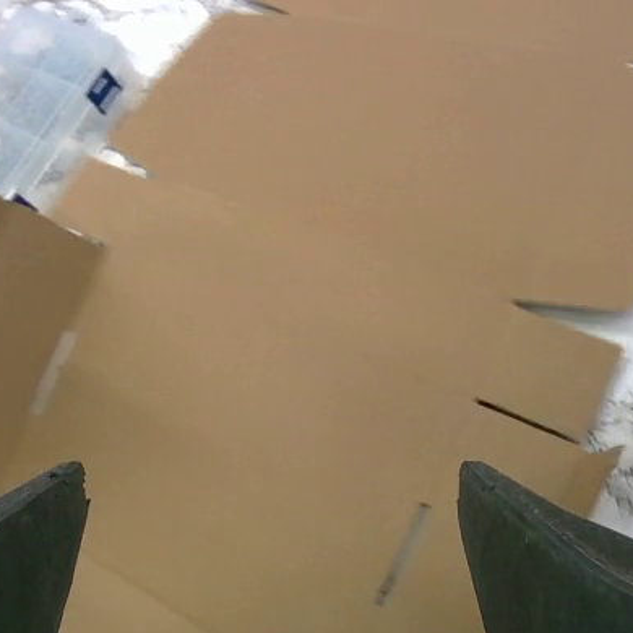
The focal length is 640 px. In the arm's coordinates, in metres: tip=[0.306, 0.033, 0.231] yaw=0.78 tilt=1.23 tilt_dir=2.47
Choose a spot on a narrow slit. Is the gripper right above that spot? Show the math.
Narrow slit: at (421, 518)
Where the gripper would land: (413, 558)
Offset right in the image ≈ 0.006 m
Offset up in the image ≈ 0.021 m
Image right, in the arm's axes = (cos(yaw), sin(yaw)) = (cos(0.78), sin(0.78)) = (0.711, 0.703)
Image up, in the arm's axes = (-sin(yaw), cos(yaw)) = (-0.703, 0.711)
Move = offset right × image right + offset up × image up = 0.006 × (0.711, 0.703) + 0.021 × (-0.703, 0.711) = (-0.010, 0.019) m
Goal = tip + move = (0.306, 0.033) + (-0.010, 0.019) = (0.296, 0.052) m
Length of the move = √((-0.010)² + 0.019²) = 0.021 m
Lined up (within 0.02 m)? 0.021 ≥ 0.02, so no
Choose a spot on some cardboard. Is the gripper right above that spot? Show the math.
Cardboard: at (305, 340)
Where the gripper would land: (413, 558)
Offset right in the image ≈ -0.058 m
Offset up in the image ≈ 0.138 m
Image right, in the arm's axes = (cos(yaw), sin(yaw)) = (cos(0.78), sin(0.78)) = (0.711, 0.703)
Image up, in the arm's axes = (-sin(yaw), cos(yaw)) = (-0.703, 0.711)
Move = offset right × image right + offset up × image up = -0.058 × (0.711, 0.703) + 0.138 × (-0.703, 0.711) = (-0.138, 0.057) m
Goal = tip + move = (0.306, 0.033) + (-0.138, 0.057) = (0.168, 0.090) m
Length of the move = √((-0.138)² + 0.057²) = 0.149 m
Lined up (within 0.02 m)? 0.149 ≥ 0.02, so no
